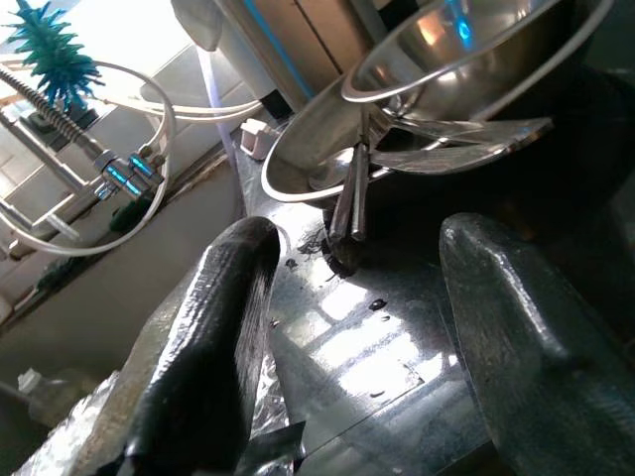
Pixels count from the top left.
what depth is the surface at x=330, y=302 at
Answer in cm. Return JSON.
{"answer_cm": 17.5}
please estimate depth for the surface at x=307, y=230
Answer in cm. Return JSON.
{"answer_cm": 23.5}
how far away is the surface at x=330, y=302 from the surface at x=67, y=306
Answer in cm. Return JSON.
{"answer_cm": 54.1}
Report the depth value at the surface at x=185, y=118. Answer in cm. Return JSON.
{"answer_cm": 47.0}
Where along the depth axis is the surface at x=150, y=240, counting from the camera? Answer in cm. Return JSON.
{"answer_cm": 55.0}
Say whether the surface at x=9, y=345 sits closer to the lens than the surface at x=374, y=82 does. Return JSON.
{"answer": false}
